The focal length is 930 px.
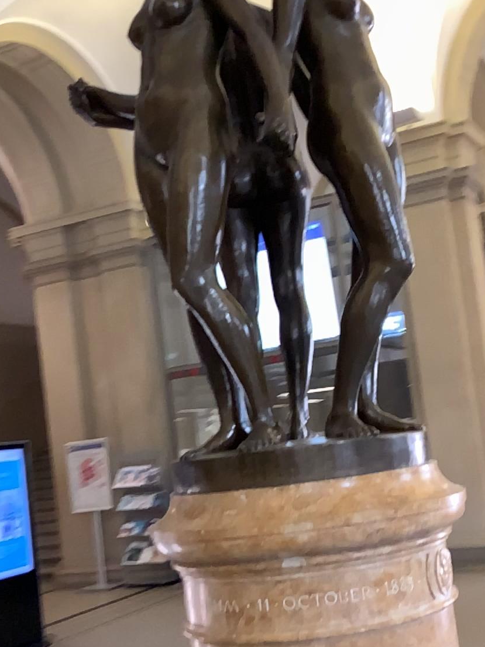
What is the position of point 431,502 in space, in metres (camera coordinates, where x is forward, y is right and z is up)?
(1.41, 0.29, -0.27)

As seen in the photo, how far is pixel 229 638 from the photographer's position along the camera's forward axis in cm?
140

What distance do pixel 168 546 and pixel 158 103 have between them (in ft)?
2.33

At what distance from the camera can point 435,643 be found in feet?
4.62

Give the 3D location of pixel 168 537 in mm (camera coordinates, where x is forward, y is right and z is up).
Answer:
(1477, -119, -340)

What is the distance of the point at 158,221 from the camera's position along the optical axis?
150 cm

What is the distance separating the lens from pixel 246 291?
1.65 metres

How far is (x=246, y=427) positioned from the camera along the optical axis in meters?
1.48

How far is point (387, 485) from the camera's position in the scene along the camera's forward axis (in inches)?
54.1

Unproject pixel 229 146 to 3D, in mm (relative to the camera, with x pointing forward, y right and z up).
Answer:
(1575, -21, 293)

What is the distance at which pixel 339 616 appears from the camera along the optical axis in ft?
4.43

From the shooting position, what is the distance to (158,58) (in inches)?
60.6

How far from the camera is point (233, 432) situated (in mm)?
1482

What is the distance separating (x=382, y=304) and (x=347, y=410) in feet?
0.59
